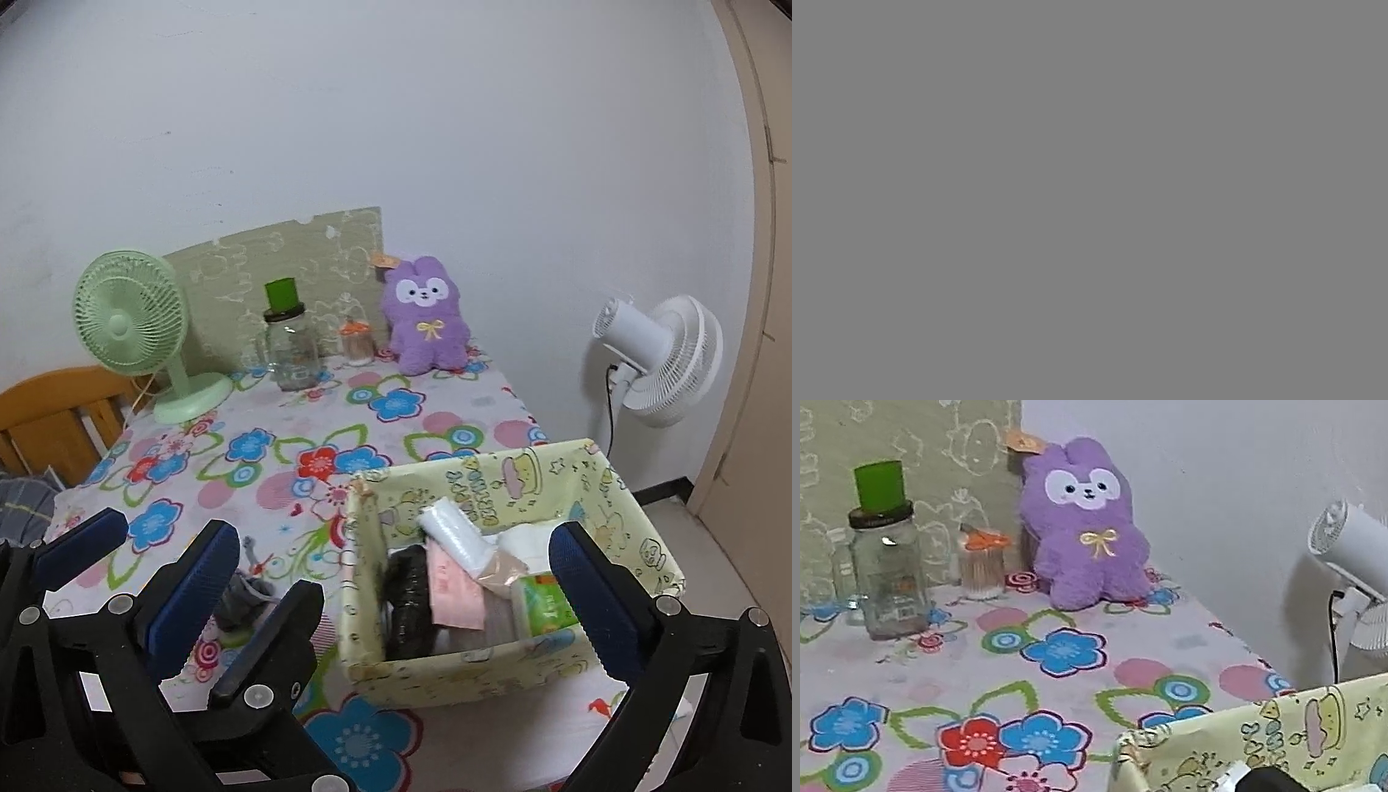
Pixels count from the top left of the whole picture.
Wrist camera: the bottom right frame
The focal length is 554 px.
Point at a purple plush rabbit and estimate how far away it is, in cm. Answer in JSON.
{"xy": [1083, 524], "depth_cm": 61.0}
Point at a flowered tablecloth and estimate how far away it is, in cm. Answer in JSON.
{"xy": [935, 728], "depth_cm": 43.9}
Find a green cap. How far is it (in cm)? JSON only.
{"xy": [881, 485], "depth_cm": 50.6}
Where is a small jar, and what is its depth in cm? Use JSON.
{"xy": [983, 566], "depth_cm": 63.7}
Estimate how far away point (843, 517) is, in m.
0.62
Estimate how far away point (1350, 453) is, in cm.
82.3
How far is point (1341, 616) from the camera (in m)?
0.78
